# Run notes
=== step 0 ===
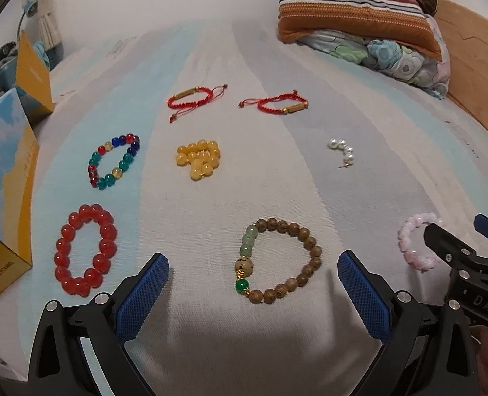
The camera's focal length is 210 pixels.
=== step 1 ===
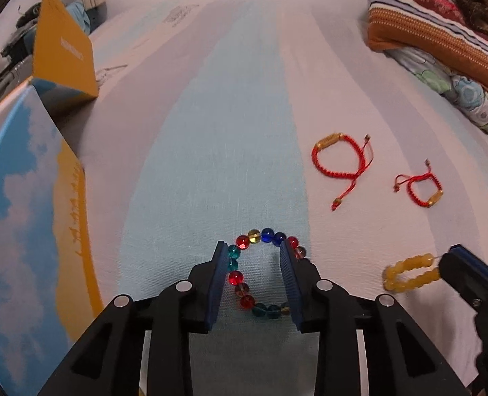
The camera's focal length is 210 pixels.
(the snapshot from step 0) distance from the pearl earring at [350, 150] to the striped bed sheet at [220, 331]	0.206 meters
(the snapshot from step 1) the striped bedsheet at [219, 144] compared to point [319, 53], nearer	The striped bedsheet at [219, 144]
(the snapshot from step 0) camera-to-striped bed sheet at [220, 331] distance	0.103 meters
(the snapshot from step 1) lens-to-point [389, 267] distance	0.138 meters
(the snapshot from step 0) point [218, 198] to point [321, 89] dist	0.293 meters
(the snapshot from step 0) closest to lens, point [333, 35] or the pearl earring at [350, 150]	The pearl earring at [350, 150]
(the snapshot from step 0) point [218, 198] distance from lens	0.161 meters
